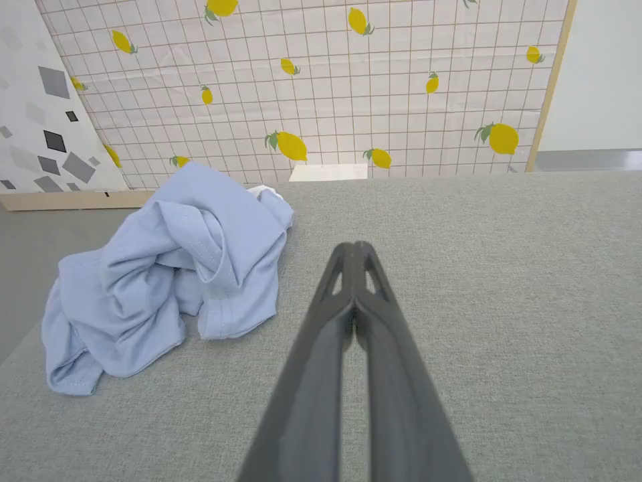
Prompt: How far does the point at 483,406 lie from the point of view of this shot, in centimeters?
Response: 19.5cm

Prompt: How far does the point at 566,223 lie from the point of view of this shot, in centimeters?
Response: 31.0cm

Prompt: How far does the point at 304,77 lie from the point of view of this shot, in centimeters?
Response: 81.1cm

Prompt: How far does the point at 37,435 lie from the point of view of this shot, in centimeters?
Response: 22.9cm

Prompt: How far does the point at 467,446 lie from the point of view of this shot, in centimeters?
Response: 18.1cm

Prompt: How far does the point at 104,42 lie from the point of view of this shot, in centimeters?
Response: 81.3cm

